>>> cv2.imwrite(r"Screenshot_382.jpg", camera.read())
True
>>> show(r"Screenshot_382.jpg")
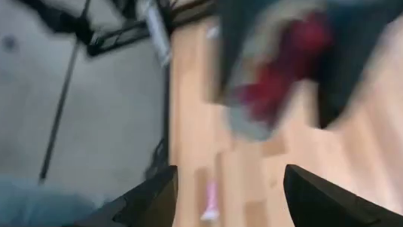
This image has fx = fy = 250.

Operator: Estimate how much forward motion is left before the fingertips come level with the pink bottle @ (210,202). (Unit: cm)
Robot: 26.9cm.
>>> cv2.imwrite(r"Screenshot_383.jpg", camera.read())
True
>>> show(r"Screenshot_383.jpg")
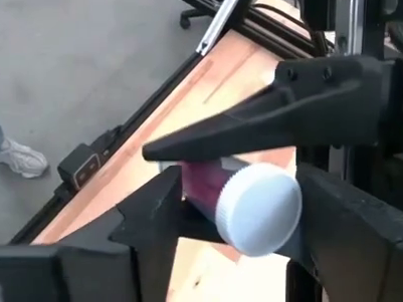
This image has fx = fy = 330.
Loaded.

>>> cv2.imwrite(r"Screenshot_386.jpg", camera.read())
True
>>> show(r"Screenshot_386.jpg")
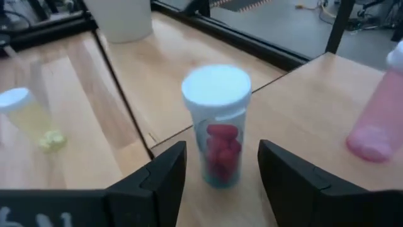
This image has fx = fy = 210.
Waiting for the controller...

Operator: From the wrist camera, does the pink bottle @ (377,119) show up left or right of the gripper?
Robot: Right.
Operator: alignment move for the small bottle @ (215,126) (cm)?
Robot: Left by 0.6cm, then up by 2.5cm.
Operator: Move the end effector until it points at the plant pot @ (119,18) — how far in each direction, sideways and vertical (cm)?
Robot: Left by 15.9cm, then up by 8.9cm.
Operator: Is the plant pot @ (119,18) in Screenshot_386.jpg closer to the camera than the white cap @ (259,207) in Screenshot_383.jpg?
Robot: No.
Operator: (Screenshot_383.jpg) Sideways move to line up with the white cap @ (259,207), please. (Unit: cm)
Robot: Right by 0.4cm.
